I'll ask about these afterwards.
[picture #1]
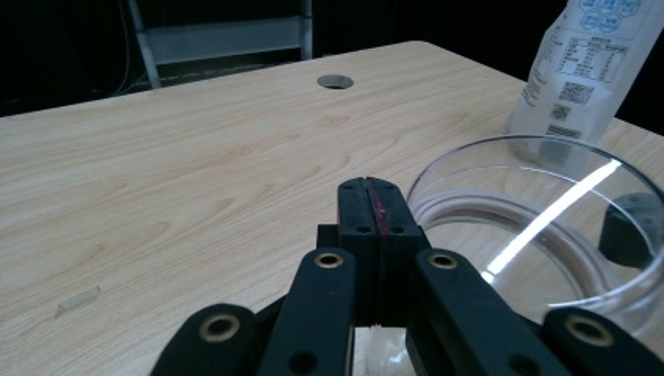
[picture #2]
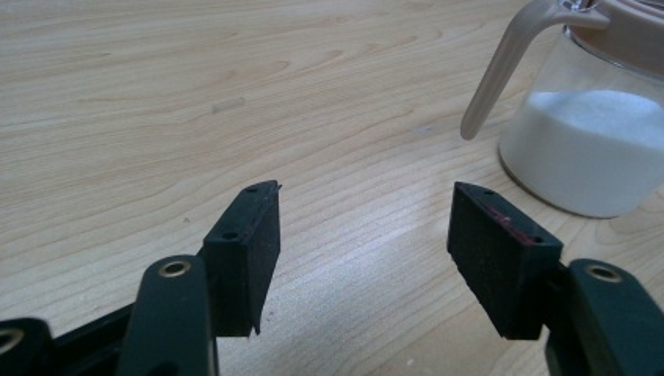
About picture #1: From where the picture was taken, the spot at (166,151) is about 31.9cm away.
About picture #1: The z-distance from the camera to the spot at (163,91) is 40.9cm.
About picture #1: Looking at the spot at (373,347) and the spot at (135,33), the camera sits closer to the spot at (373,347).
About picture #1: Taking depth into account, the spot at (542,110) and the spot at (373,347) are 25.8cm apart.
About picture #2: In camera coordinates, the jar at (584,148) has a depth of 15.7cm.
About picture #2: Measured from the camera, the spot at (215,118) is 20.9cm away.
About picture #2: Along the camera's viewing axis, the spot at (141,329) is 5.2cm out.
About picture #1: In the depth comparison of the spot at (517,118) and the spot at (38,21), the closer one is the spot at (517,118).
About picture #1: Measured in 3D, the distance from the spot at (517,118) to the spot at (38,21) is 146.9cm.
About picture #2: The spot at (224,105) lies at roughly 21.8cm from the camera.
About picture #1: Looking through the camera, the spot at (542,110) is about 30.4cm away.
